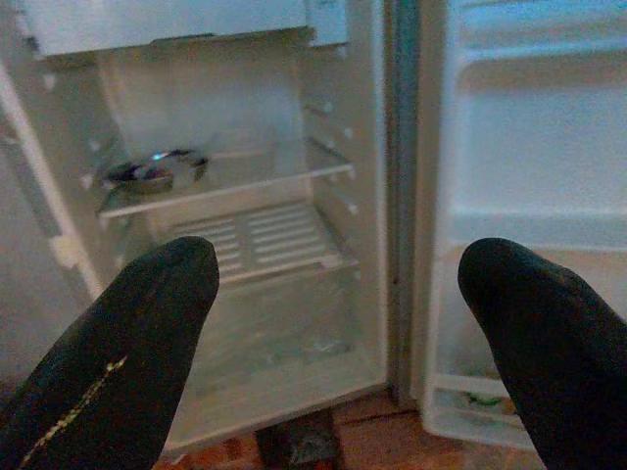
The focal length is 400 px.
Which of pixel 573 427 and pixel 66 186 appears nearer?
pixel 573 427

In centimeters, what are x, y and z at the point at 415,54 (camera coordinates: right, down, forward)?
(10.1, -18.7, 40.5)

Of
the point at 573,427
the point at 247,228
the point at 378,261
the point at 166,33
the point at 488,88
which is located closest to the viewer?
the point at 573,427

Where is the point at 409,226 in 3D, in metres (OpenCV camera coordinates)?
(0.115, -0.013, 0.498)

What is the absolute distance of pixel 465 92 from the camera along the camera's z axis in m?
0.39

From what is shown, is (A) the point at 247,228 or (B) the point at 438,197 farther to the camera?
(A) the point at 247,228

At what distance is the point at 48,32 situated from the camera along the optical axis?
42.8 cm

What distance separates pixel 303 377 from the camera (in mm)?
727

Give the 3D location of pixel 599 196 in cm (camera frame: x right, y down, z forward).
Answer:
(29.2, -4.2, 40.8)

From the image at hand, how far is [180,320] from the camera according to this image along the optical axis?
0.258 ft

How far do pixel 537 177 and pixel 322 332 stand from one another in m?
0.46

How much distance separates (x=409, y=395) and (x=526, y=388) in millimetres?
613

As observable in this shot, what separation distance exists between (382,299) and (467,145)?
274 millimetres

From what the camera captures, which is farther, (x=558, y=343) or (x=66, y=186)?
(x=66, y=186)

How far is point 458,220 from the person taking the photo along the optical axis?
453 millimetres

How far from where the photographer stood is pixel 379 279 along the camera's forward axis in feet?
1.96

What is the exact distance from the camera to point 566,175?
408mm

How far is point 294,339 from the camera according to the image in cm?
73.1

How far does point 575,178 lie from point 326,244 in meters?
0.38

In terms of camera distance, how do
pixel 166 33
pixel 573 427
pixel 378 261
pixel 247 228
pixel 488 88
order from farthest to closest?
pixel 247 228 → pixel 378 261 → pixel 166 33 → pixel 488 88 → pixel 573 427

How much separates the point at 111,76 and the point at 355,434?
0.72m

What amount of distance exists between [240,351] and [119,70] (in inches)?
20.51

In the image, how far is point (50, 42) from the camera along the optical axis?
433mm
